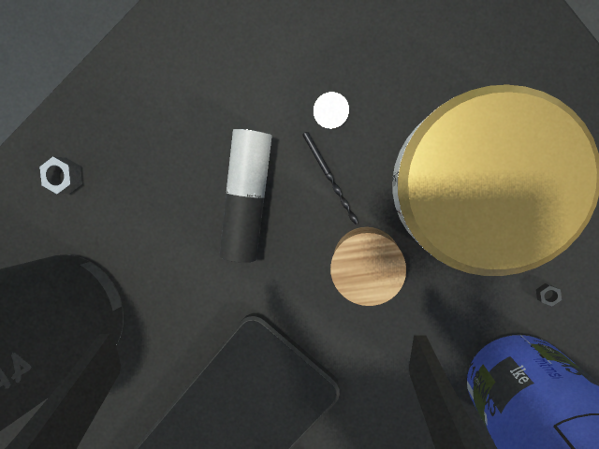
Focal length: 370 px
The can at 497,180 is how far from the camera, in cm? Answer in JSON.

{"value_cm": 16.2}

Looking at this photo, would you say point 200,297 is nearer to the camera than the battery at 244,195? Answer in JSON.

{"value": false}

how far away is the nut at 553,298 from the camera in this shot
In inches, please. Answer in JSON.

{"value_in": 7.7}

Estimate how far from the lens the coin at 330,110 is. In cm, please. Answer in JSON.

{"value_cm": 20.2}

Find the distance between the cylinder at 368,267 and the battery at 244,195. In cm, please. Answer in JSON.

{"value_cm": 7.3}

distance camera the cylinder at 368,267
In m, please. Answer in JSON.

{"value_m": 0.185}

